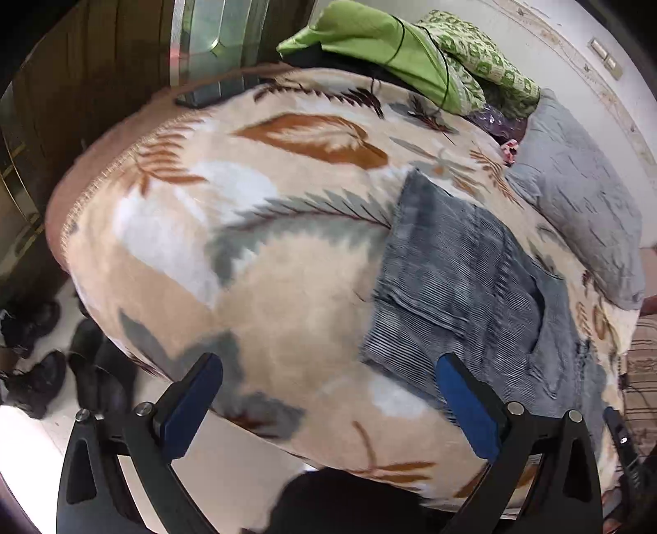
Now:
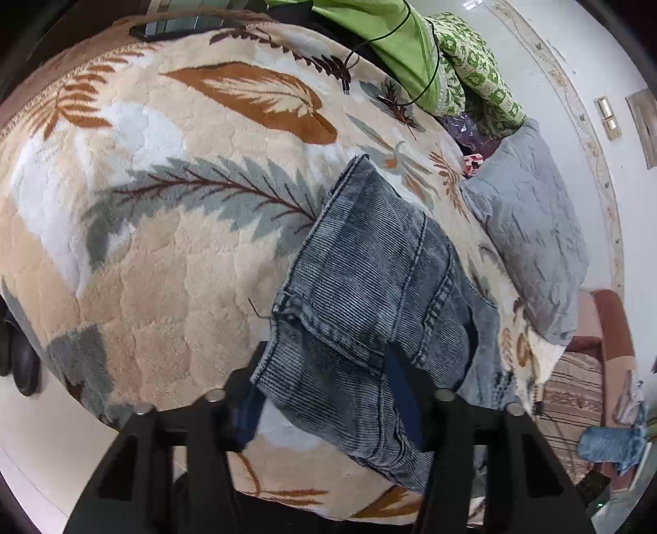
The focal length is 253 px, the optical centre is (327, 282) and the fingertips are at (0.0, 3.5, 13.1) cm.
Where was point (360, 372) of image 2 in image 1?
[448, 334]
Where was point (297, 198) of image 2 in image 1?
[374, 214]
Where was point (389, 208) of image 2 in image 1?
[445, 207]
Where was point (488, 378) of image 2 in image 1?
[568, 348]
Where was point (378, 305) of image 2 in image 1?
[453, 282]
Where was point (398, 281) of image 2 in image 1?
[466, 261]
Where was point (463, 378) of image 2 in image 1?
[538, 338]
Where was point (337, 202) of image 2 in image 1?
[404, 211]
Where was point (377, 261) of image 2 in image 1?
[445, 249]
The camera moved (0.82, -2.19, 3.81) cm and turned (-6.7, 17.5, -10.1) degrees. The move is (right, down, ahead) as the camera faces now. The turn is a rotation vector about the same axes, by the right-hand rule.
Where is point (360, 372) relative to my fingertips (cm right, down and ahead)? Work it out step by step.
Match in image 1: (448, 334)
Lens distortion: noticeable, but triangulation still works here
Without the rotation = (448, 334) rotated by (6.7, -17.5, 10.1) degrees = (355, 312)
Disparity in y = 312 - 372 = -60 px
Pixels from centre = 312 - 282 = 30 px
Depth = (focal length * move down - pixels from centre * move ahead) / disparity = (253 * (-2.19) - 30 * 3.81) / (-60) = (-554.07 - 114.3) / (-60) = -668.37 / (-60) = 11.1 cm
Right of the camera: about 1.5 cm
Down from the camera: about 4.1 cm
Offset = (right, down, depth) - fingertips = (1.5, 4.1, 11.1) - (0.0, 3.5, 13.1) = (1.5, 0.6, -2.0) cm
Between the fingers? yes
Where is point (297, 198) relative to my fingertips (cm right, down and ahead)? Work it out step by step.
Match in image 1: (374, 214)
Lens distortion: too large to triangulate
Depth by eye: about 16.0 cm
Right of the camera: about -2.0 cm
Down from the camera: about -5.6 cm
Offset = (right, down, depth) - fingertips = (-2.0, -5.6, 16.0) - (0.0, 3.5, 13.1) = (-2.0, -9.1, 2.9) cm
Between the fingers? no
